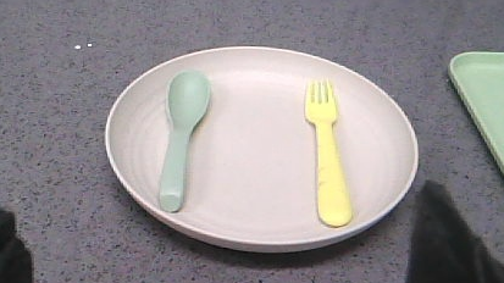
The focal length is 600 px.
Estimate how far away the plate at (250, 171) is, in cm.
42.3
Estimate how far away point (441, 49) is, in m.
0.608
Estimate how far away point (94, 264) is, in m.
0.376
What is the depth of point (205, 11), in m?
0.655
